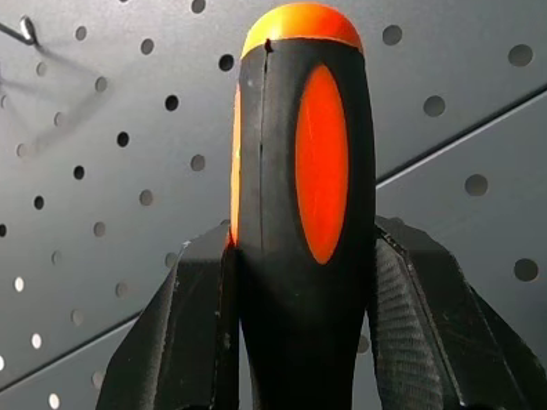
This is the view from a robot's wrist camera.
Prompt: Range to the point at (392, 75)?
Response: Looks like 0.16 meters.

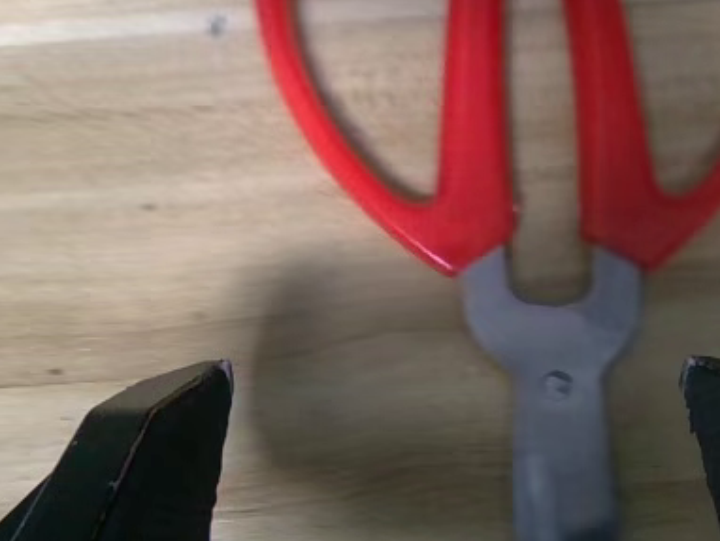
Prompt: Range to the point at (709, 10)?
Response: Looks like 0.13 meters.

